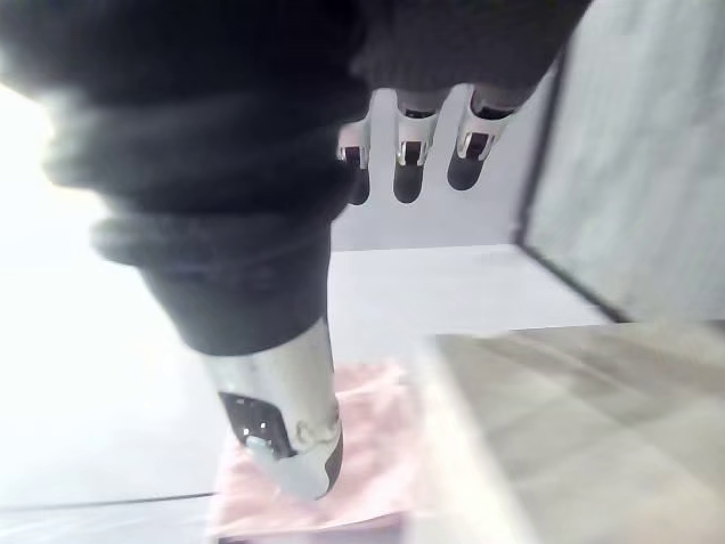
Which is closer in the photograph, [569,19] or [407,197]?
[569,19]

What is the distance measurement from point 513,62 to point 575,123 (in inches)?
51.82

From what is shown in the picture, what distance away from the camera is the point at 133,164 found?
0.042 m

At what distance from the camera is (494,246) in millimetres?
1289

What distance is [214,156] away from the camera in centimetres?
4.4

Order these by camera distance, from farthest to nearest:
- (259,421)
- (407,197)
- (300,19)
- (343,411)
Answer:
(343,411) > (407,197) > (259,421) > (300,19)

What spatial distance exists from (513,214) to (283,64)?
1355 millimetres

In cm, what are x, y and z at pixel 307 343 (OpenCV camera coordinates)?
(-1.1, 1.4, 6.6)

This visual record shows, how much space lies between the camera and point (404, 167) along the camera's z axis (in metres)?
0.186

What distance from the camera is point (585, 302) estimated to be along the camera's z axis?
2.961 feet

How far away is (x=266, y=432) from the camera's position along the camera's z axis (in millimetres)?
66

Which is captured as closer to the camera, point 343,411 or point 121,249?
point 121,249

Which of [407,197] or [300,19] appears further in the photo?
[407,197]

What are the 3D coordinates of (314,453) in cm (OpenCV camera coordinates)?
(-1.0, 3.8, 7.1)

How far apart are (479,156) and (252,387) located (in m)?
0.147

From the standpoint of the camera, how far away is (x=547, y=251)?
1.197 meters

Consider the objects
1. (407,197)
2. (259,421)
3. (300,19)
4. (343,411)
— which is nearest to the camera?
(300,19)

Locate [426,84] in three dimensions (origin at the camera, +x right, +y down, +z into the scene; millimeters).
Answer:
(11, -34, 64)

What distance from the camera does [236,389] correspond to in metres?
0.060

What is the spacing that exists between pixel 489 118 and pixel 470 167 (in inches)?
1.33

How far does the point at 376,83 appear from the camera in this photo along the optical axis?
59mm
